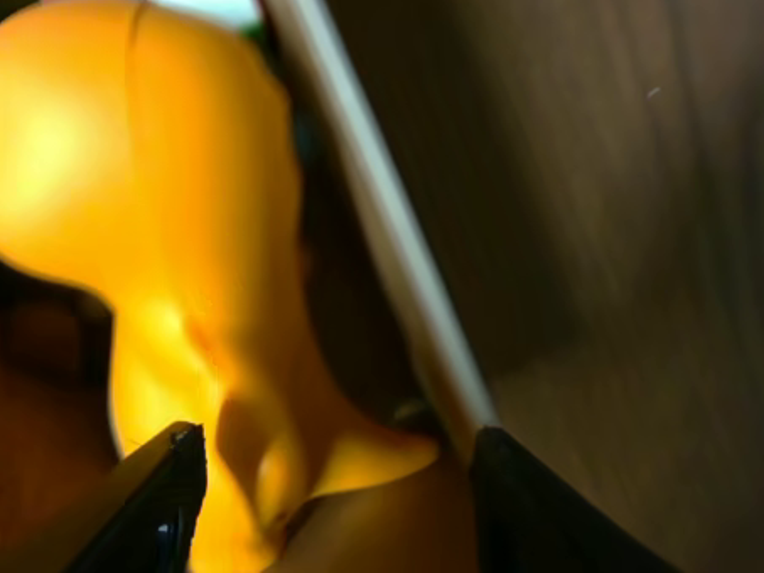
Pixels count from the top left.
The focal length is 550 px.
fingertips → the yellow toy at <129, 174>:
0.065 meters
